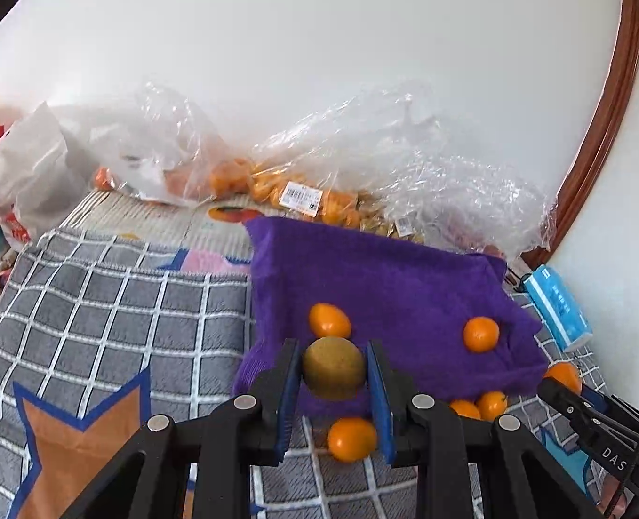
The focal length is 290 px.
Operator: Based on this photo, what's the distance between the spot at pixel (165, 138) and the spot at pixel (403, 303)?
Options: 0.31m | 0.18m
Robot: 0.31m
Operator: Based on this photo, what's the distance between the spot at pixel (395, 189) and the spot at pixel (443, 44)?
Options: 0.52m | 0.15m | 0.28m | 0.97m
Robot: 0.28m
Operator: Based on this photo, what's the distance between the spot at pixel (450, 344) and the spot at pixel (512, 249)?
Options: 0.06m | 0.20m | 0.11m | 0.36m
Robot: 0.36m
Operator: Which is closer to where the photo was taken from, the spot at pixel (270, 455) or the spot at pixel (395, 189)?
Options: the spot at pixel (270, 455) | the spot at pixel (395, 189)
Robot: the spot at pixel (270, 455)
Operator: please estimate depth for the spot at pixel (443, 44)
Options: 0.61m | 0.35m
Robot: 0.35m
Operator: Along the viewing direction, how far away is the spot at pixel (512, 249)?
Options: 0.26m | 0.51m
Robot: 0.51m
